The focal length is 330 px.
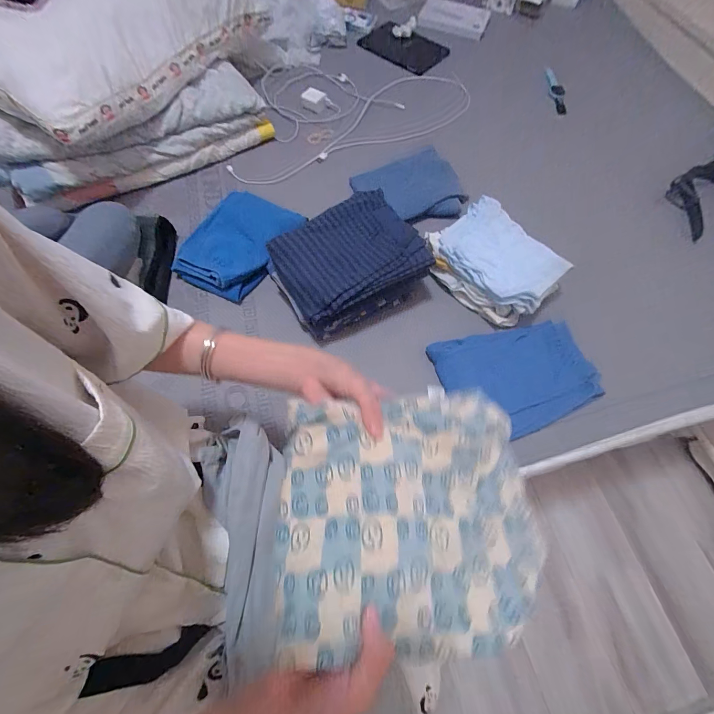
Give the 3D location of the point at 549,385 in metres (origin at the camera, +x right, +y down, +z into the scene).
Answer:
(0.341, 0.050, 0.577)

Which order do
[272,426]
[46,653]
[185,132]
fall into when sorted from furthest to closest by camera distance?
[185,132]
[272,426]
[46,653]

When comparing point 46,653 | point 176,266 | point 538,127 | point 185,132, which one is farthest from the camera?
point 538,127

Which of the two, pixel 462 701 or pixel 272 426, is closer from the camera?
pixel 272 426

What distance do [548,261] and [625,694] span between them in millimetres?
1054

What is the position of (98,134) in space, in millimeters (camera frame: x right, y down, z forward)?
(-493, -425, 624)

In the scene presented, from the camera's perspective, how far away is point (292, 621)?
22.0 cm

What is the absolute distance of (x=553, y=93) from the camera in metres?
0.98

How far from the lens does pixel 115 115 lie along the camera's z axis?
0.62 m

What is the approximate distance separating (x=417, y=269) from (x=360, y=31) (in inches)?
40.37

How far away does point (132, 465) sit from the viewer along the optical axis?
25.7 cm

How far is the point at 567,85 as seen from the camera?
95.8cm

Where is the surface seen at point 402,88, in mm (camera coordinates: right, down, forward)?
(131, -776, 943)

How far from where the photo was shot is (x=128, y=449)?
249 mm

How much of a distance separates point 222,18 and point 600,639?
178.9 cm

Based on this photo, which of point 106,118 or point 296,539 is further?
point 106,118

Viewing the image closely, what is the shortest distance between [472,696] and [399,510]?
99.9 centimetres

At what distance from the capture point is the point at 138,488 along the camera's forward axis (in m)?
0.27

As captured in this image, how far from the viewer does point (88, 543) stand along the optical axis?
0.26 meters

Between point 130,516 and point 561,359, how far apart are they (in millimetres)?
664

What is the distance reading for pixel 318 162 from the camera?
2.706 ft

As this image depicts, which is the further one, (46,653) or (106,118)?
(106,118)

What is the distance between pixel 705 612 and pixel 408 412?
1214 mm
